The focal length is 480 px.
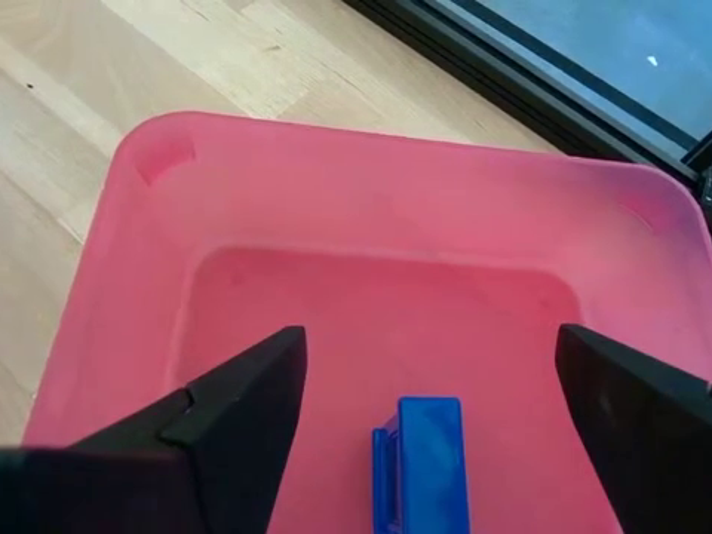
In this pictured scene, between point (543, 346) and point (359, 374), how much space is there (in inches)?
3.13

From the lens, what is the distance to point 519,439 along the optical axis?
0.598ft

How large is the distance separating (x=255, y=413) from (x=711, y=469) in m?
0.066

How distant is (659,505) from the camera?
0.070m

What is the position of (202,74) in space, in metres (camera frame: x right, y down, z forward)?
(-0.076, -0.096, 0.245)

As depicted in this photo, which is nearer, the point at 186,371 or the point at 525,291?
the point at 186,371

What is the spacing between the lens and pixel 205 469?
63mm

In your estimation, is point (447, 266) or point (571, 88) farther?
point (571, 88)

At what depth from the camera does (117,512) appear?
4.7 cm

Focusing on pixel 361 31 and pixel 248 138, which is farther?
pixel 361 31

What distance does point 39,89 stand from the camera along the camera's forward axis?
0.231 meters

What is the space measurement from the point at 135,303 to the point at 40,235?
0.253 feet

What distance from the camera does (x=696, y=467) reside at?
0.062 meters

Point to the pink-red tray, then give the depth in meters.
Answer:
(424, 298), 0.204 meters

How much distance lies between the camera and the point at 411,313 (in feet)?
0.658

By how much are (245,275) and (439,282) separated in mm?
82

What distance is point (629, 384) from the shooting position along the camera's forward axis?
77 millimetres

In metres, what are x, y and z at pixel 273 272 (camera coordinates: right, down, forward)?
(-0.033, 0.002, 0.203)
